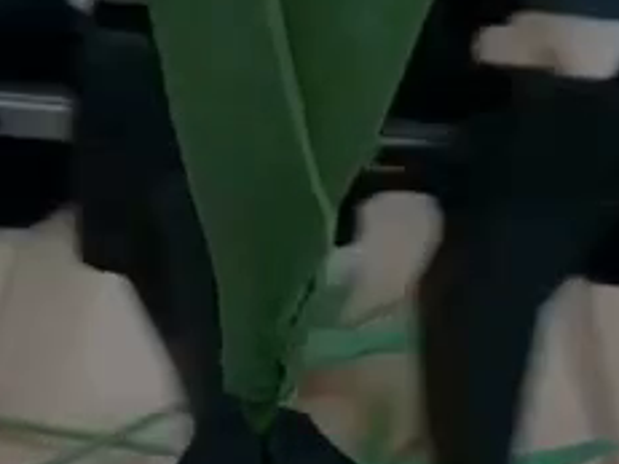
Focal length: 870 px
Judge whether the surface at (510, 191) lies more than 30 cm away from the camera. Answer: nope
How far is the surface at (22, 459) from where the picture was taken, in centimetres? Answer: 33.4 cm
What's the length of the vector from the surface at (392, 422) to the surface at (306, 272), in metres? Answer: 0.292 m
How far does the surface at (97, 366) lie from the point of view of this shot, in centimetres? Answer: 37.4 cm
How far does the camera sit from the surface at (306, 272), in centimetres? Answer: 9.8 cm
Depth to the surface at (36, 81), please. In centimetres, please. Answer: 15.1 cm
